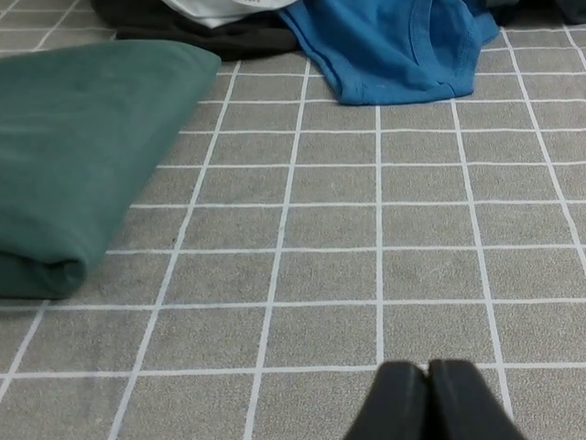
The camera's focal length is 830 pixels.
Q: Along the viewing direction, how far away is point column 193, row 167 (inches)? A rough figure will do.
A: 19
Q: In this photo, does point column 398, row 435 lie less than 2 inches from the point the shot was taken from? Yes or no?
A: No
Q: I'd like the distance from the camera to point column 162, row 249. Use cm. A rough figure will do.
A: 42
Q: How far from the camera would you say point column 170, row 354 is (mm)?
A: 357
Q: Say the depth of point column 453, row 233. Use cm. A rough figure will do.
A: 41
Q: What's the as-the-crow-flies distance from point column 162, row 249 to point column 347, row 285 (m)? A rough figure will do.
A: 0.10
